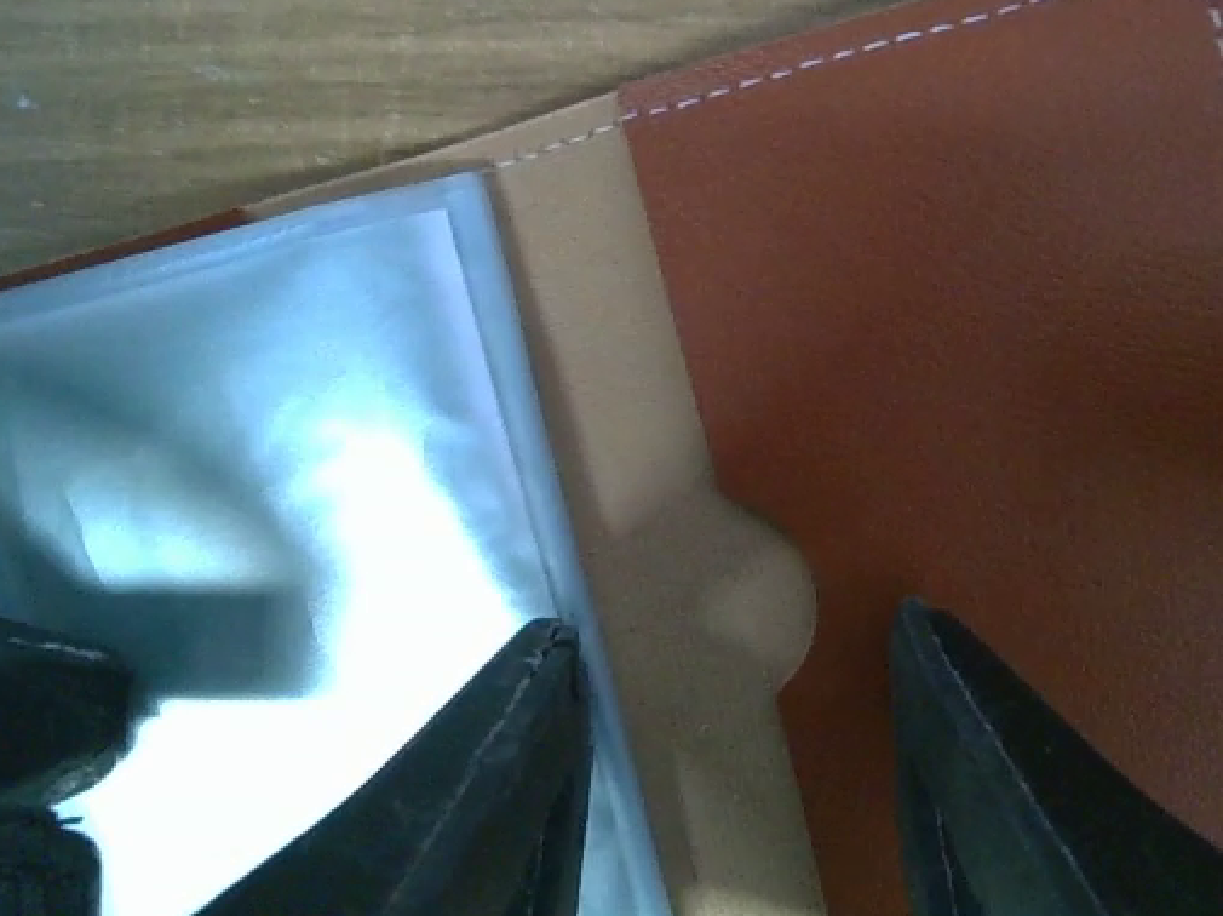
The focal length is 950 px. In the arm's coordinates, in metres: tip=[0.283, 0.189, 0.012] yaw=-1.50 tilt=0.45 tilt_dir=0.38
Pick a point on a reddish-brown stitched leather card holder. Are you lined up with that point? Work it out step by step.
Reddish-brown stitched leather card holder: pixel (979, 233)
Where the gripper would land: (746, 661)
Gap right in the picture ≈ 0.023 m
Gap up in the picture ≈ 0.043 m
Picture right, in the arm's axes = (cos(yaw), sin(yaw)) = (cos(-1.50), sin(-1.50)) = (0.071, -0.997)
Picture up, in the arm's axes = (-sin(yaw), cos(yaw)) = (0.997, 0.071)
Move = gap right × picture right + gap up × picture up = 0.023 × (0.071, -0.997) + 0.043 × (0.997, 0.071) = (0.045, -0.020) m
Target = tip + move = (0.283, 0.189) + (0.045, -0.020) = (0.328, 0.169) m
Distance to move = √(0.045² + (-0.020)²) = 0.049 m
Lined up (within 0.02 m)? 0.049 ≥ 0.02, so no
